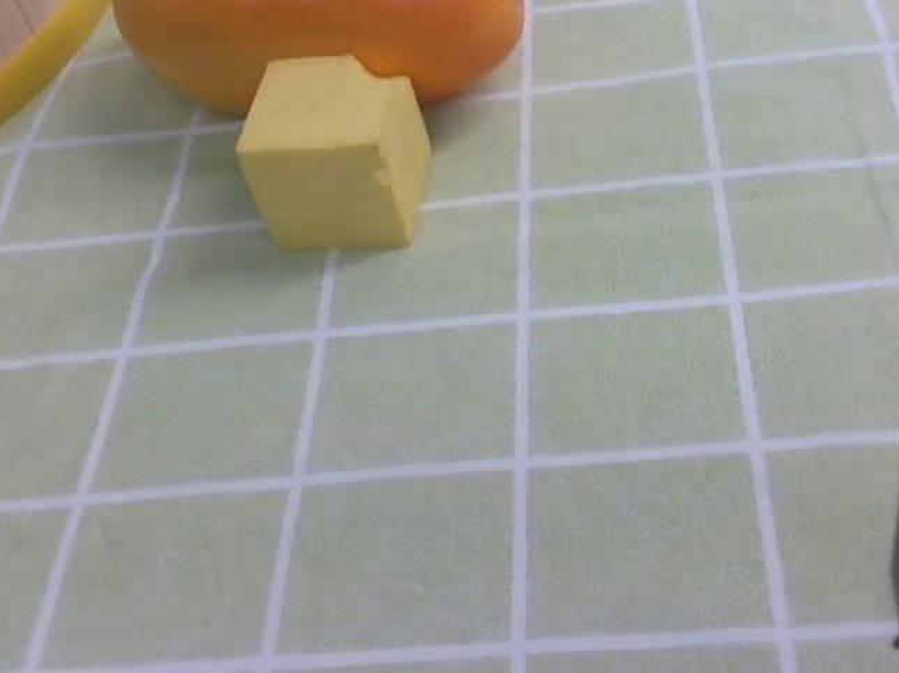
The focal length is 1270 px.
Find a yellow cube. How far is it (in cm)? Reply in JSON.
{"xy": [334, 150], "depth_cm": 30.7}
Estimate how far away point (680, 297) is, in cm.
29.9
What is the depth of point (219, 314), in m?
0.32
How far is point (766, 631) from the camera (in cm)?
24.0
